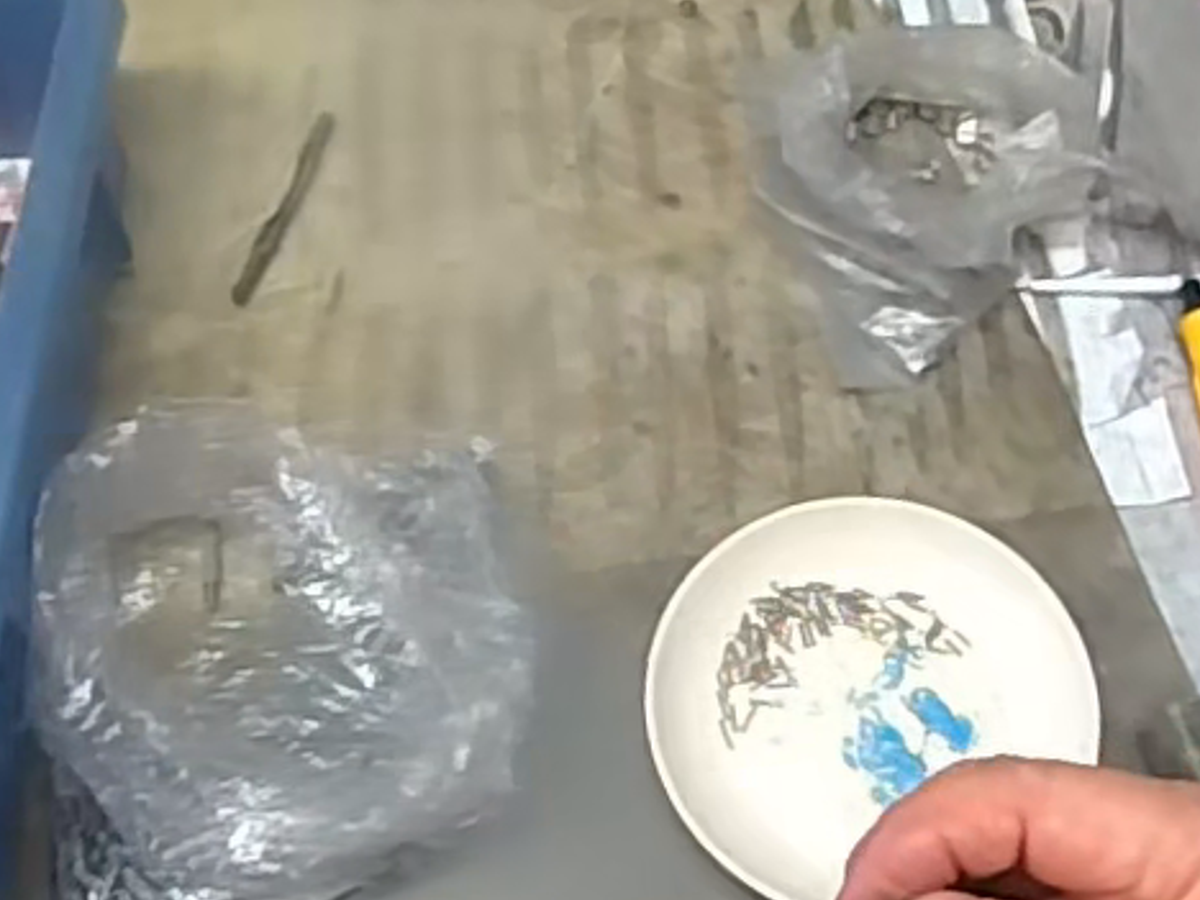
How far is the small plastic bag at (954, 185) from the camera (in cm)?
48.2
